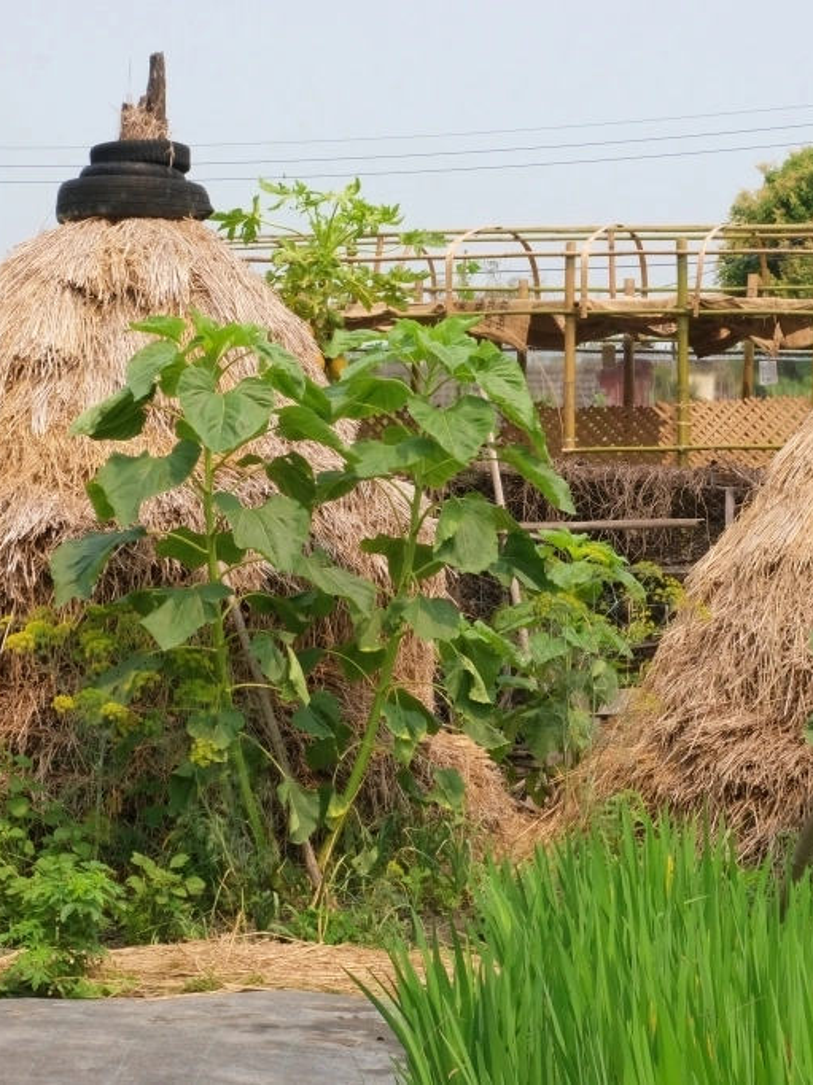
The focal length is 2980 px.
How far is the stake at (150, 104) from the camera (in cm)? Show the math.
Edges: (154, 52), (154, 139)
True size ≈ 32.4 cm
Size in the image = 139 - 52 = 87 px
Distance from the camera = focal length × true size / size in the image = 2980 × 32.4 / 87 = 1109.8 cm
